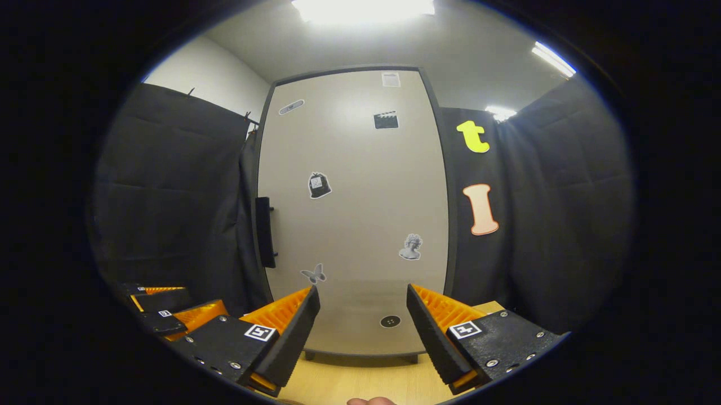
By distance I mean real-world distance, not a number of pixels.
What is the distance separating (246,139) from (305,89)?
4.366ft

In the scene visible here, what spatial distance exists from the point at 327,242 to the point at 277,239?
102 millimetres

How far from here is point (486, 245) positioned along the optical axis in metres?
0.805

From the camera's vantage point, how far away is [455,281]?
3.034 feet

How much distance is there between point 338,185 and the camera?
309mm

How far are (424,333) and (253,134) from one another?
1.796 meters

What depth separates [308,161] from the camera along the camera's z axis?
317 millimetres

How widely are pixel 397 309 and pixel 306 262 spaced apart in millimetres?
203

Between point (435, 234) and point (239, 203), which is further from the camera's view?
point (239, 203)

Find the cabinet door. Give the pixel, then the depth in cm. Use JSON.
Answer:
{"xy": [352, 214], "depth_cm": 30.4}

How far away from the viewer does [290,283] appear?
1.026ft

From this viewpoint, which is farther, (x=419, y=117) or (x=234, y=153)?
(x=234, y=153)

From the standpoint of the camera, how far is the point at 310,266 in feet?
1.017

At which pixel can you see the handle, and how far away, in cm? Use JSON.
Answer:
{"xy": [265, 232], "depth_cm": 29.0}

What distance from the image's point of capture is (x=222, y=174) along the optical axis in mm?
900

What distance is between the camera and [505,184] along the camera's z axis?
29.11 inches

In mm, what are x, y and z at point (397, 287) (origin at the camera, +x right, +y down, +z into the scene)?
(65, 165, 291)

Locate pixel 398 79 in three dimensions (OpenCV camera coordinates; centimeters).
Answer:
(8.2, -32.0, 30.0)

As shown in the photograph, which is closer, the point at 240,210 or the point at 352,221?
the point at 352,221
